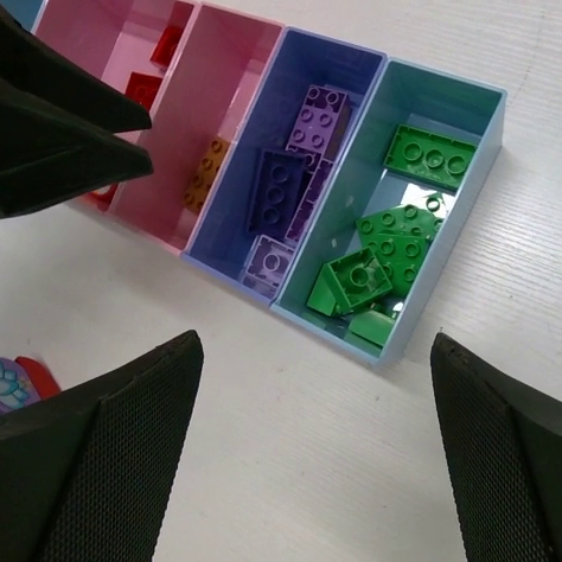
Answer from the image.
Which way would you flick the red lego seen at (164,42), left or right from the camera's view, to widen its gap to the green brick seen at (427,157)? left
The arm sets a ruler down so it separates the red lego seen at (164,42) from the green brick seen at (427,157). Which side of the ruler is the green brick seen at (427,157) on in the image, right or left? right
